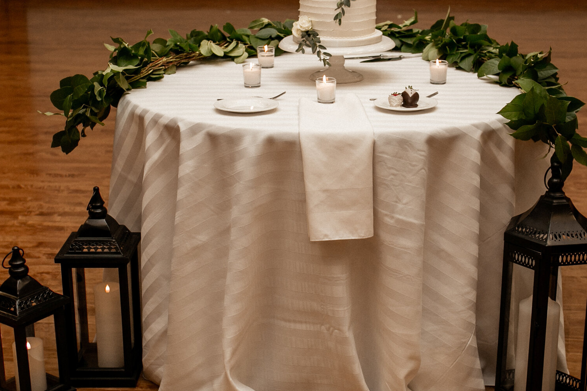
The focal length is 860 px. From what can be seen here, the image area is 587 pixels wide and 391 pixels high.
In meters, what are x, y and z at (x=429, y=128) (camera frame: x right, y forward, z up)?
(0.30, 1.86, 0.15)

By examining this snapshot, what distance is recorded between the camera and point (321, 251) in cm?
190

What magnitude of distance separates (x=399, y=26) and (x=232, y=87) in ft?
2.79

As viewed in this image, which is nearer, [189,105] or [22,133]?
[189,105]

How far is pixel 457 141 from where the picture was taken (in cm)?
188

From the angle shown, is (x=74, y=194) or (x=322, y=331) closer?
(x=322, y=331)

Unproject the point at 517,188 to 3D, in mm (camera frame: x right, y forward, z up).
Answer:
(554, 2104, 18)

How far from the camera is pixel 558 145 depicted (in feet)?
6.00

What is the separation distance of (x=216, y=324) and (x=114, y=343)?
0.30 metres

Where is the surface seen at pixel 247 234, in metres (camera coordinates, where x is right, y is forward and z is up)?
(-0.10, 1.90, -0.09)

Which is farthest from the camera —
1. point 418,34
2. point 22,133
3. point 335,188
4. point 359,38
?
point 22,133

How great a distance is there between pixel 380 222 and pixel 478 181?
24 centimetres

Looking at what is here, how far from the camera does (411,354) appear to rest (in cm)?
192

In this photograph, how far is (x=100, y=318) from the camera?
7.05ft

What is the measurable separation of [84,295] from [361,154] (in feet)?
2.68

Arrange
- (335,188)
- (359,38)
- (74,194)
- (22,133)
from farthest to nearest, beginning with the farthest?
(22,133) → (74,194) → (359,38) → (335,188)

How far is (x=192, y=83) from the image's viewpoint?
2.35m

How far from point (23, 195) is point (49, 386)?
150 cm

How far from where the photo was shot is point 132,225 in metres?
2.25

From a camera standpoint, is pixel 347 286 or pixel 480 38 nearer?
pixel 347 286

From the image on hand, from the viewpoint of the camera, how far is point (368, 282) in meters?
1.97

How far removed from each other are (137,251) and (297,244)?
0.47 metres

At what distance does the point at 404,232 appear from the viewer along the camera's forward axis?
1.86 meters
